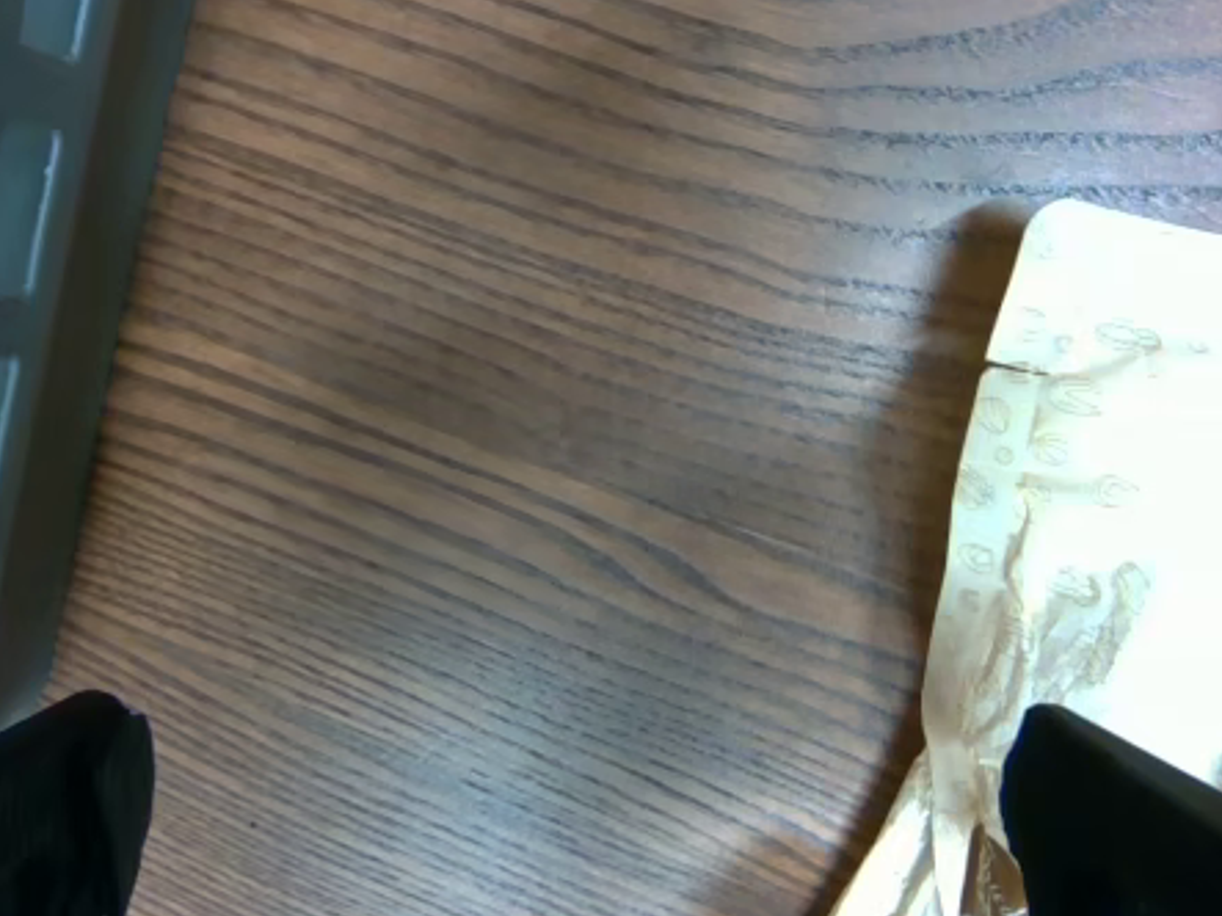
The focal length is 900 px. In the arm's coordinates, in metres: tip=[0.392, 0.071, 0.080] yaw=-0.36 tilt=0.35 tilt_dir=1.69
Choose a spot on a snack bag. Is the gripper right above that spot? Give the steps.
Snack bag: pixel (1195, 583)
Spot straight below the gripper: (630, 540)
Error right in the image: about 0.081 m
Error up in the image: about 0.009 m (measured in the arm's xy plane; from this camera angle, the point appears below the landing spot)
Image right, in the arm's axes = (cos(yaw), sin(yaw)) = (cos(-0.36), sin(-0.36)) = (0.936, -0.352)
Image up, in the arm's axes = (-sin(yaw), cos(yaw)) = (0.352, 0.936)
Move = error right * image right + error up * image up = 0.081 * (0.936, -0.352) + 0.009 * (0.352, 0.936) = (0.079, -0.020) m
New position = tip + move = (0.392, 0.071) + (0.079, -0.020) = (0.471, 0.051) m
Distance to move = sqrt(0.079^2 + (-0.020)^2) = 0.081 m
Lined up (within 0.02 m)? 0.081 >= 0.02, so no
